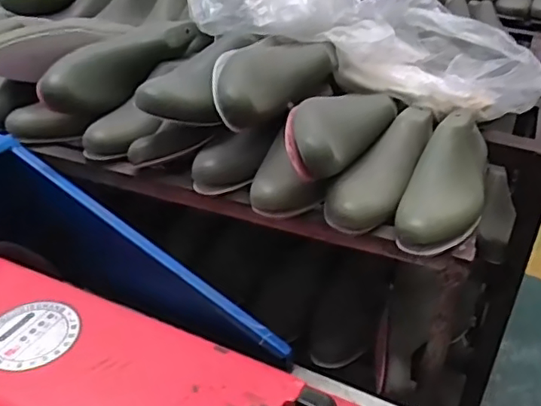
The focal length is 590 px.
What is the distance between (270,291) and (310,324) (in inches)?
3.33

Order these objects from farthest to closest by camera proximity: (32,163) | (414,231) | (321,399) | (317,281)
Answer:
(317,281) > (32,163) > (414,231) > (321,399)

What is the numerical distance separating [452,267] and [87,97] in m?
0.53

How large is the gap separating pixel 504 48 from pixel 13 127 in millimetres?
697

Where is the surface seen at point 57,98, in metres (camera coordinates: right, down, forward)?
(-0.288, -0.142, 0.803)

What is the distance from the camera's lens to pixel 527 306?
2043mm

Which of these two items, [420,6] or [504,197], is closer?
[420,6]

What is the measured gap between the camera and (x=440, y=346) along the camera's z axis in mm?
737

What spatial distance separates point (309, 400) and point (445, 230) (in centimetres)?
23.7

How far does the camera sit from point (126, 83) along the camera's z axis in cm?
84.8

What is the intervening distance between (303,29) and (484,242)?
45.9 centimetres

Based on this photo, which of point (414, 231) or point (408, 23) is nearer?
point (414, 231)

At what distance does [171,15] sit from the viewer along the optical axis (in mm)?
1139

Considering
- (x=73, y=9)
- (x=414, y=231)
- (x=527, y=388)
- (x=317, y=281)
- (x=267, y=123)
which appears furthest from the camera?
(x=527, y=388)

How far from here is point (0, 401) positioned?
1.909ft

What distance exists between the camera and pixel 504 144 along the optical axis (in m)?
0.87

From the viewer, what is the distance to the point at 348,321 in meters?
0.88

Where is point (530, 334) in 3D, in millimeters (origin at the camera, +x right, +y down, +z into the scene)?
(899, 454, 2004)

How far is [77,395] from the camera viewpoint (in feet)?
1.91

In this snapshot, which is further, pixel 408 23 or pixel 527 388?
pixel 527 388

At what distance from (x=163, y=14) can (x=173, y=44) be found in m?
0.29

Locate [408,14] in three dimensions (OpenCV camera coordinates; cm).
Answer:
(20.6, -28.1, 85.2)

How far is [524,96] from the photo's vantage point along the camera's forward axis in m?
0.81
